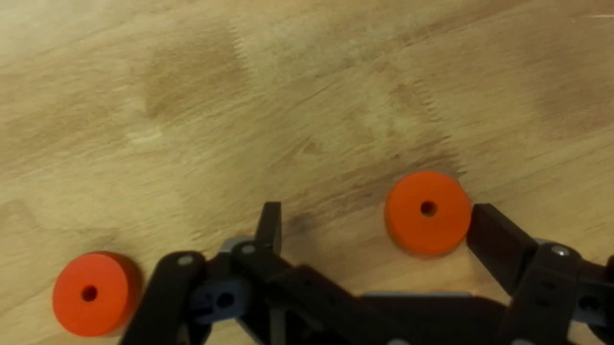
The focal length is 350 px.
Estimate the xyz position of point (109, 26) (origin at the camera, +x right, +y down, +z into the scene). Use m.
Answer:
(-0.112, -0.083, 0.198)

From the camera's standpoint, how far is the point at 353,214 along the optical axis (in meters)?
0.167

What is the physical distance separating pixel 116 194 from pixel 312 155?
0.100m

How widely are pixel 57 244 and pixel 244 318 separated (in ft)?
0.388

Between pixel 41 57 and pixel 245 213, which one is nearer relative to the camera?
pixel 245 213

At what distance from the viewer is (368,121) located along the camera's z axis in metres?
0.177

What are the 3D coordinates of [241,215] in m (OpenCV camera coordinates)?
(-0.032, 0.020, 0.170)

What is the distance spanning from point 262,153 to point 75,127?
0.333ft

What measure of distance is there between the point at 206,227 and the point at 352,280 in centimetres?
7.4

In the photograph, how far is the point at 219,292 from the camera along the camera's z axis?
0.366ft

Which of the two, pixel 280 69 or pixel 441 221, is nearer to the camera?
pixel 441 221

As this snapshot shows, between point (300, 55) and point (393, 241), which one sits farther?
point (300, 55)

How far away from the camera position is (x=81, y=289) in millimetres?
157

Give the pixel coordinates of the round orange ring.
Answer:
(427, 229)

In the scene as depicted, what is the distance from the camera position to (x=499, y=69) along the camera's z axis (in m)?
0.178

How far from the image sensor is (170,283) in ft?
0.317

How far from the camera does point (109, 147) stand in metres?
0.182

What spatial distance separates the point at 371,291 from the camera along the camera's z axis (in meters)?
0.159
